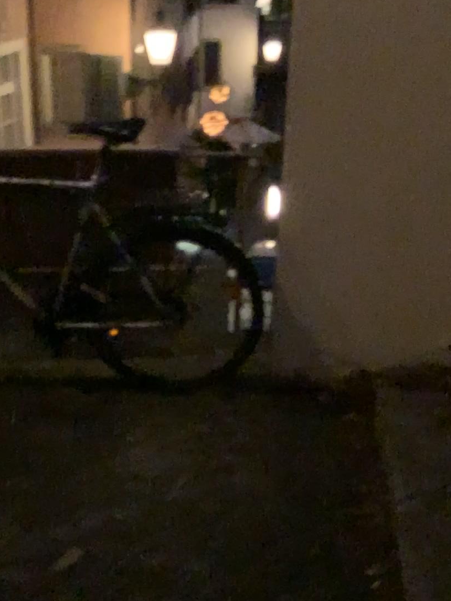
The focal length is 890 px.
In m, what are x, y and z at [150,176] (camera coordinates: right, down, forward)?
(-0.29, -0.47, 3.43)

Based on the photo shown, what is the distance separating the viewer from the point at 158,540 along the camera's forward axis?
2565mm

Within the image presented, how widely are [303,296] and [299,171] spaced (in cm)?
48

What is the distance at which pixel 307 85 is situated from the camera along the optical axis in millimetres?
3142

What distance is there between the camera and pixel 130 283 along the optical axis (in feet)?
11.2

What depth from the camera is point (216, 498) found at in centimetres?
280

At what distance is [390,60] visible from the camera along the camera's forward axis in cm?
311

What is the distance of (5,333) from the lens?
11.9 feet

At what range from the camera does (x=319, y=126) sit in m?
3.20

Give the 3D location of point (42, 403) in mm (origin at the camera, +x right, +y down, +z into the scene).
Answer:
(-703, 396, 3381)

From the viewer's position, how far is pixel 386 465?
291 centimetres

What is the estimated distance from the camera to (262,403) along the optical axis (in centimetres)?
343

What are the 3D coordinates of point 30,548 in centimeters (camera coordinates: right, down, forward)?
(-56, 71, 250)

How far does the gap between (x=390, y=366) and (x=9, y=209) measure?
1.58 m
